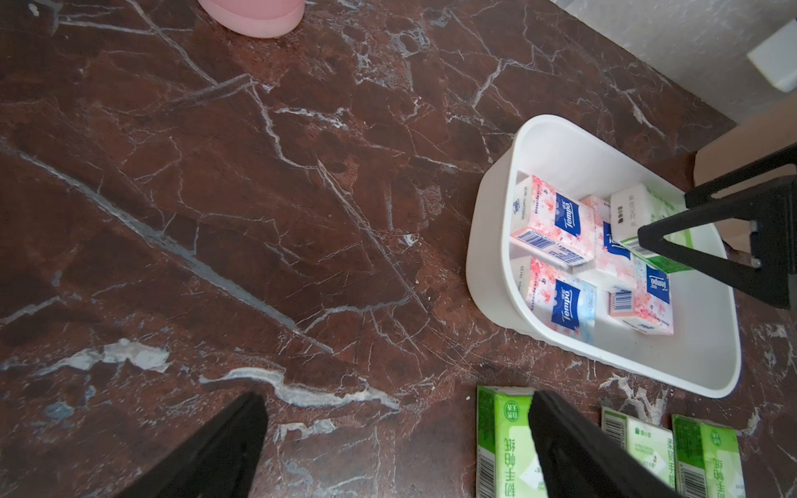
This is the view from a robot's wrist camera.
fingertip offset to the green packet near (707, 447) ... Right: 281 millimeters, then down: 178 millimeters, then forward: 86 millimeters
fingertip plane to the white storage box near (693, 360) ... 113 millimeters
the pink packet near (552, 220) left/right of gripper ... Right
required lateral move for the white storage box ... Right
